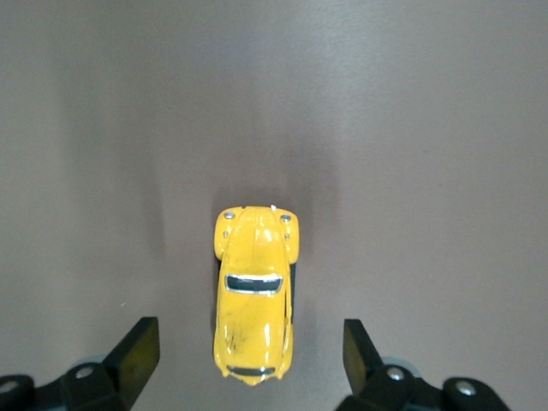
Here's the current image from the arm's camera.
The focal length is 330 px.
(1) Estimate depth: the car. Tell me briefly.
Solution: The depth is 16.8 centimeters.
